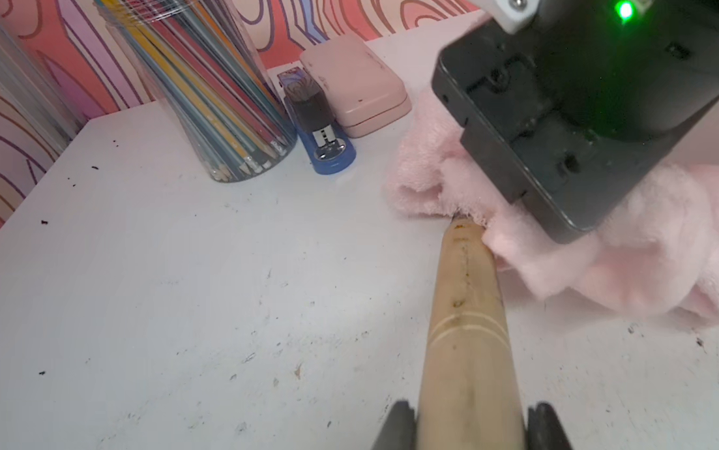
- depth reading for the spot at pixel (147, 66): 359 millimeters
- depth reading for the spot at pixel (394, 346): 251 millimeters
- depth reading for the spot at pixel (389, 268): 289 millimeters
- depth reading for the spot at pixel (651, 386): 184 millimeters
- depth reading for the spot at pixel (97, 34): 600 millimeters
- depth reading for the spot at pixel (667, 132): 112 millimeters
